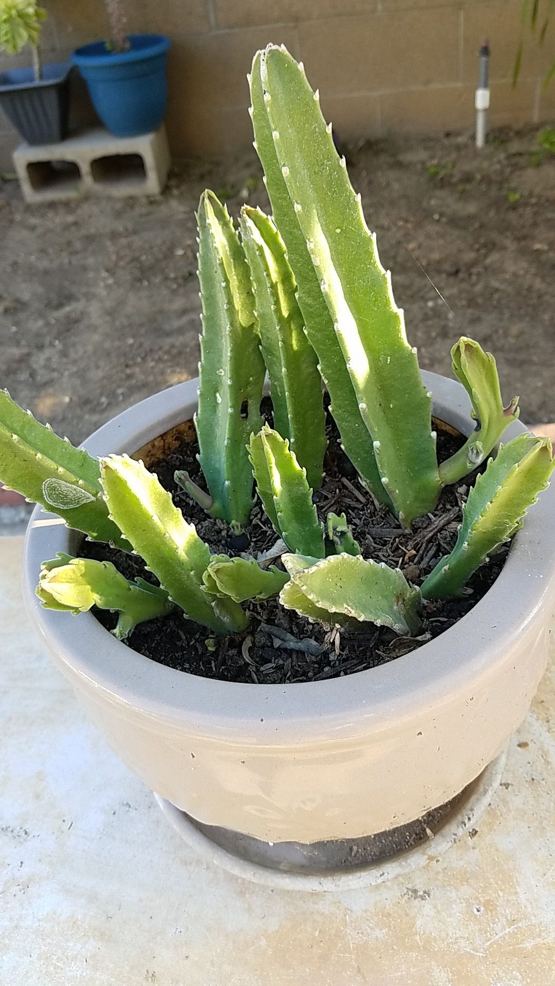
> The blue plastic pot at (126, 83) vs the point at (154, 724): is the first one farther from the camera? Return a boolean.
True
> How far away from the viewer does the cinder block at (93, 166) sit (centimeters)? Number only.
295
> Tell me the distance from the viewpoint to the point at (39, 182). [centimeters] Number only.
297
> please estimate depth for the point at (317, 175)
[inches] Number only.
45
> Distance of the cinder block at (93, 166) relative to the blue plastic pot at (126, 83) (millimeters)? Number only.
283
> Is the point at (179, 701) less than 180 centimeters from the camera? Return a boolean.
True
